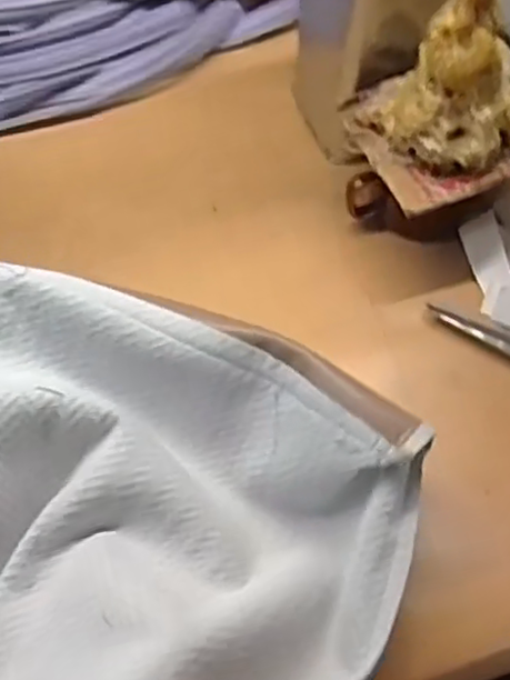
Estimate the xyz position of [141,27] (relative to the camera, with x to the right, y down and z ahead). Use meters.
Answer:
(-0.097, -0.254, 0.681)

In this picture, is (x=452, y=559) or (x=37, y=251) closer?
(x=452, y=559)

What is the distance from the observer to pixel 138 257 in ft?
1.870

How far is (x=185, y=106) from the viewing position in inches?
25.61

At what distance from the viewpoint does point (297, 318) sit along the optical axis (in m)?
0.541

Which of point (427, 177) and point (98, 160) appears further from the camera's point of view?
point (98, 160)

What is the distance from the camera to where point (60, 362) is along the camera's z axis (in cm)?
40.8

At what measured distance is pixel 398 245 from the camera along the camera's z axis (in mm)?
568

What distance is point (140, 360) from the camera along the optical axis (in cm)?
40.6

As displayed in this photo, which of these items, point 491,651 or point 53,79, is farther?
point 53,79

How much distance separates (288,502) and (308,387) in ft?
0.228

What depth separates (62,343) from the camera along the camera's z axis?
40.8 cm

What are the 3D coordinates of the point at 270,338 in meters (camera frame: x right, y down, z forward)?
(0.008, 0.002, 0.407)

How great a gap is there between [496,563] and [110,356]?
0.898 ft

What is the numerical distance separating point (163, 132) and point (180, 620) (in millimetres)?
439

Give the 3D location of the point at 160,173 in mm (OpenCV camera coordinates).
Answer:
(-76, -125, 612)

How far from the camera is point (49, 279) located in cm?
40.9

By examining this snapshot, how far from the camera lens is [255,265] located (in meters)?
0.569

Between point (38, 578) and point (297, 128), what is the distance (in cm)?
43.5

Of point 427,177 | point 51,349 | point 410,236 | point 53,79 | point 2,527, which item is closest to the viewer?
point 2,527

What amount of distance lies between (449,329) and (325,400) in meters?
0.173

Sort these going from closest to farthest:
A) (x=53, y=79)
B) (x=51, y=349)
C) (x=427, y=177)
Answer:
1. (x=51, y=349)
2. (x=427, y=177)
3. (x=53, y=79)

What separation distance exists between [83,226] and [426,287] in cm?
26.6
